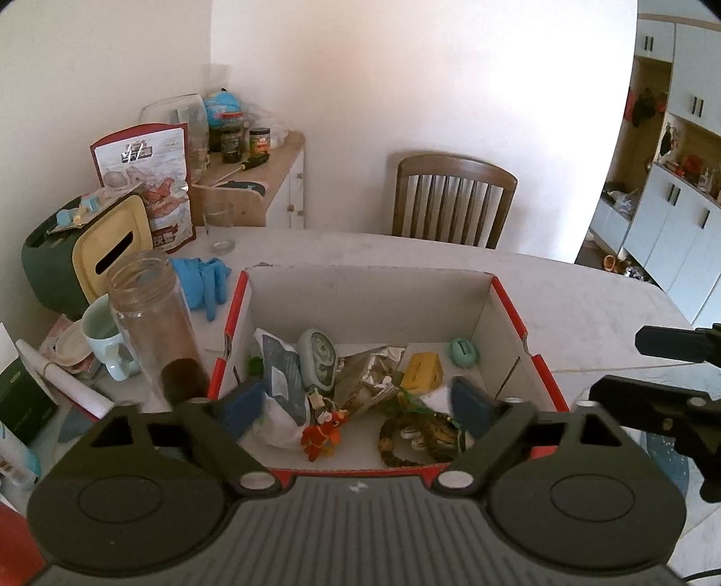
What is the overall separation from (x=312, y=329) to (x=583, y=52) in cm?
138.6

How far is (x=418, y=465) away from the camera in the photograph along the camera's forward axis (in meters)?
0.277

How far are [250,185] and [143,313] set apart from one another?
1.888 ft

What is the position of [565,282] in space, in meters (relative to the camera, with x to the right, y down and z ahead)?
(0.401, -0.034, 0.562)

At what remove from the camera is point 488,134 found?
105.7cm

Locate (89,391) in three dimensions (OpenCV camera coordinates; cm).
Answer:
(-30.2, 10.3, 28.2)

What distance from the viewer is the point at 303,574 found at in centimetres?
3.6

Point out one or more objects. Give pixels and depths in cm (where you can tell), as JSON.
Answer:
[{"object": "foil wrapper", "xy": [370, 374], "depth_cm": 29.8}, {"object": "grey-green gadget", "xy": [320, 362], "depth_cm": 34.6}, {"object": "tall glass jar", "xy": [153, 329]}, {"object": "bead bracelet", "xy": [415, 439]}, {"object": "yellow block", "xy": [422, 372], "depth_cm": 32.9}, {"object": "snack bag", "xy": [148, 180], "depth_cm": 44.3}]

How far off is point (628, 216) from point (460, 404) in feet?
9.889

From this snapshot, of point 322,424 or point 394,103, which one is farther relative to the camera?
point 394,103

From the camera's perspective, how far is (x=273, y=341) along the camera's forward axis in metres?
0.324

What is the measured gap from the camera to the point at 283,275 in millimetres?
341

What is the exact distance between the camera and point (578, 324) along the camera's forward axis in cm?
46.8

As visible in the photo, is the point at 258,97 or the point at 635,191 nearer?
the point at 258,97

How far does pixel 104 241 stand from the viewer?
35.8 cm

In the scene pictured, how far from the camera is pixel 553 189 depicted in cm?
117.7

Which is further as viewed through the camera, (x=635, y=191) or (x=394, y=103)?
(x=635, y=191)

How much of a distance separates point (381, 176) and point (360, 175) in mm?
78
